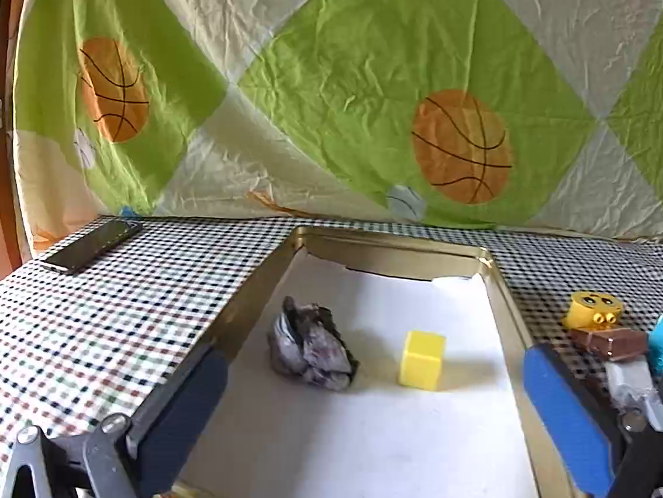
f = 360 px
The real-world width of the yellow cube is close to 26 mm.
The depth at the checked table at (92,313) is 254 mm.
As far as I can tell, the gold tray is 270 mm from the camera.
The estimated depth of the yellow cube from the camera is 216 mm.
